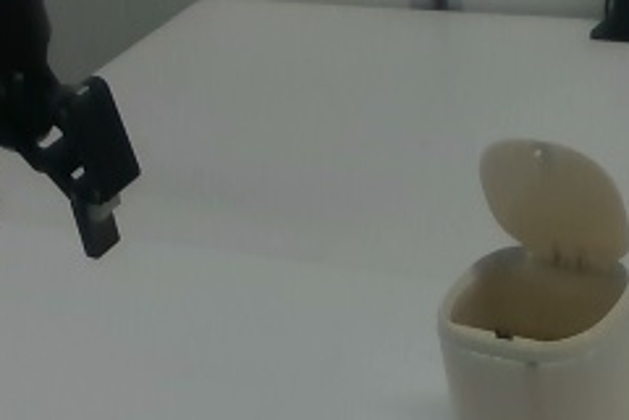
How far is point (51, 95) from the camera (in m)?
0.80
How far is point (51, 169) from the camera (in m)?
0.82
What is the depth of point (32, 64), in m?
0.80
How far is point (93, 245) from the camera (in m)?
0.85
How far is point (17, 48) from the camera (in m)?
0.79
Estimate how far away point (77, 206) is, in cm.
83.7
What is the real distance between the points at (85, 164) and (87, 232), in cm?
5.1
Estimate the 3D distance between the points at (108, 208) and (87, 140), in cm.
5.7
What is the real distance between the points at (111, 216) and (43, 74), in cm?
8.5
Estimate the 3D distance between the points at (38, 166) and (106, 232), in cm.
5.1
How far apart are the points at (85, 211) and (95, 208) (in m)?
0.008
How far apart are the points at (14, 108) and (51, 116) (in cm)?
2.2
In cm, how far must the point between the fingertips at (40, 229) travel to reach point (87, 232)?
5.4
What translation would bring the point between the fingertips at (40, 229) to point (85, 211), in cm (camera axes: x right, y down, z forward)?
3.4, -0.6, -4.7
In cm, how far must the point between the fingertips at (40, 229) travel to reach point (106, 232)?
5.9
